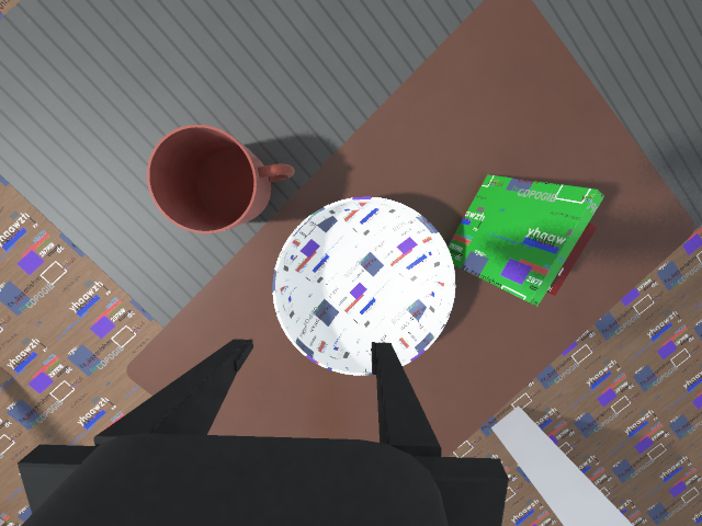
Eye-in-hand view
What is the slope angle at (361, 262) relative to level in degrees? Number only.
0
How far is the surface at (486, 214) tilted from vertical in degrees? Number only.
21
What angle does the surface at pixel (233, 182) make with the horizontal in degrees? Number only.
0
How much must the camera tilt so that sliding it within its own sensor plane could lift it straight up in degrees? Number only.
79
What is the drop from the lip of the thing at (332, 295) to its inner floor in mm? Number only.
62
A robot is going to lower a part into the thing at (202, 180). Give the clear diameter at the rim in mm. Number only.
87
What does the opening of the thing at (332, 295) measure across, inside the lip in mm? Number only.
191
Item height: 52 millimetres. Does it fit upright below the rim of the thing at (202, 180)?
yes
